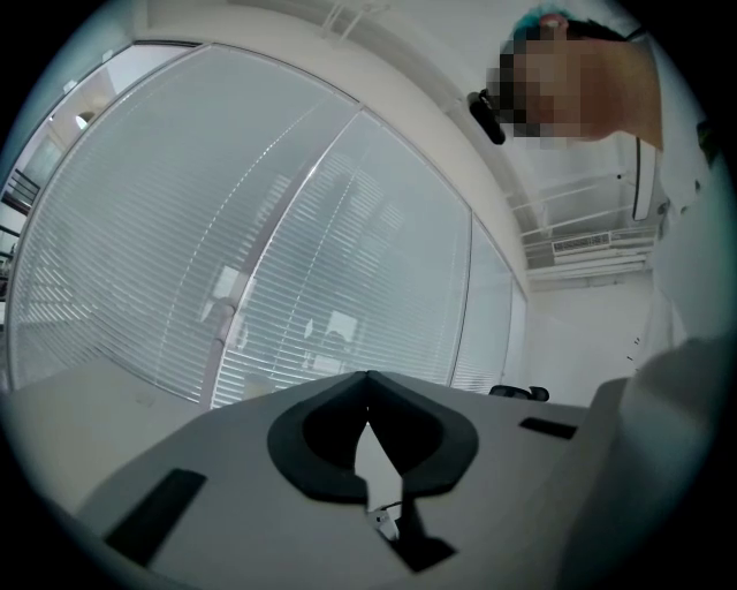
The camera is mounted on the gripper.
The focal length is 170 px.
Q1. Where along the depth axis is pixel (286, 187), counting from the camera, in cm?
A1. 49.7 centimeters.

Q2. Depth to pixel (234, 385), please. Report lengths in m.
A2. 0.383 meters.

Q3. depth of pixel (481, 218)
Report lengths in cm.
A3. 130.1 centimeters.

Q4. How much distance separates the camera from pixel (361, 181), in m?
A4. 0.659 meters.

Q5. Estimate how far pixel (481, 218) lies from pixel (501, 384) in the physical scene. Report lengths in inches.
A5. 65.7 inches.

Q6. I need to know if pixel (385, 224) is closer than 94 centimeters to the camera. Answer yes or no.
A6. Yes.

